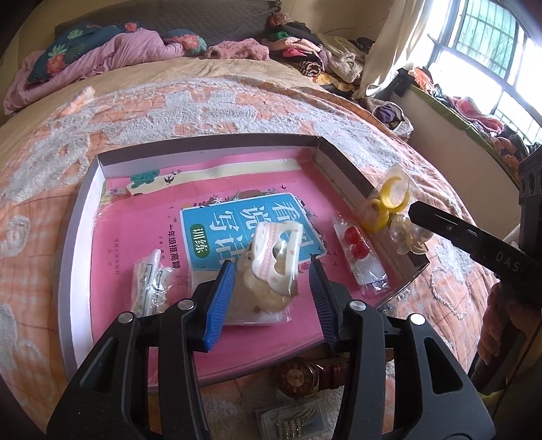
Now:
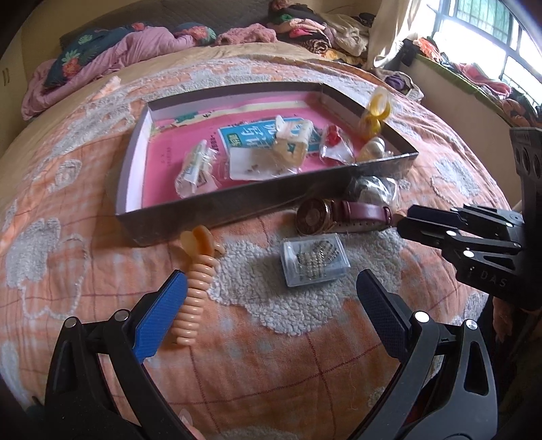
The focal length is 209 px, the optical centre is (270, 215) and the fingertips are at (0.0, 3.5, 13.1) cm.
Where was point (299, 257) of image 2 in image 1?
[277, 426]
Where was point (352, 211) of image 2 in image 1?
[343, 376]
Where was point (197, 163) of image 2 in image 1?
[147, 310]
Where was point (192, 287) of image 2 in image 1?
out of view
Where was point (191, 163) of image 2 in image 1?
[140, 309]
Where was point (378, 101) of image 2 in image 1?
[392, 184]
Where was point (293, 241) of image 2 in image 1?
[271, 410]
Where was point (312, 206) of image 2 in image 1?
[296, 367]
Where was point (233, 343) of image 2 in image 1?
out of view
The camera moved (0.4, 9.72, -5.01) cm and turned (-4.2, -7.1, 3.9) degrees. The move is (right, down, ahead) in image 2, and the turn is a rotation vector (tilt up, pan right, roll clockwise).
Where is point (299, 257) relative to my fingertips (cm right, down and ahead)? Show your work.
Same point in image 1: (277, 426)
Lens distortion: too large to triangulate
Depth by eye ≈ 13.5 cm
Right of the camera = (x − centre x) × depth ÷ focal length = (299 − 270) × 13.5 ÷ 209 = 1.9 cm
Down from the camera = (y − centre y) × depth ÷ focal length = (257 − 215) × 13.5 ÷ 209 = 2.7 cm
Offset = (right, down, depth) − fingertips = (1.9, 2.7, 13.5) − (0.0, 3.5, 13.1) = (1.9, -0.8, 0.4) cm
Would the fingertips close on that exact spot? maybe
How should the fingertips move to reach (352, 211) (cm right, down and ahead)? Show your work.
Same point in image 1: (343, 376)
Lens distortion: too large to triangulate
Depth by eye ≈ 15.0 cm
Right of the camera ≈ 6.2 cm
Down from the camera ≈ -0.4 cm
Offset = (right, down, depth) − fingertips = (6.2, -0.4, 15.0) − (0.0, 3.5, 13.1) = (6.2, -3.9, 1.9) cm
Would the fingertips close on that exact spot? no
